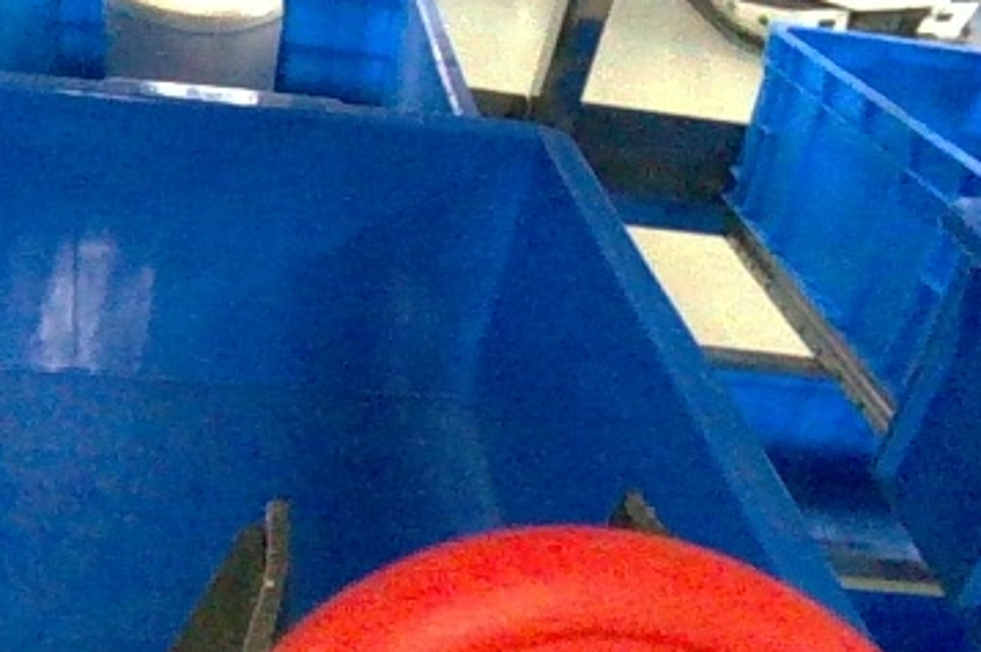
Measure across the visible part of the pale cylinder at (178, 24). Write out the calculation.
True size ≈ 13.4 cm
Edges: (105, 18), (280, 33)
Apparent size = √((280 - 105)² + (33 - 18)²) = 176 px
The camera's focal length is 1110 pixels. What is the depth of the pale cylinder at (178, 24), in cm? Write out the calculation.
Distance = focal length × true size / apparent size = 1110 × 13.4 / 176 = 84.5 cm
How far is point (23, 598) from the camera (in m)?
0.485
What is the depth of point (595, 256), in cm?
47.0
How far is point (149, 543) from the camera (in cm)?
52.3
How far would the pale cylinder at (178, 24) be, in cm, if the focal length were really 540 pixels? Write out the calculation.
Distance = focal length × true size / apparent size = 540 × 13.4 / 176 = 41.1 cm
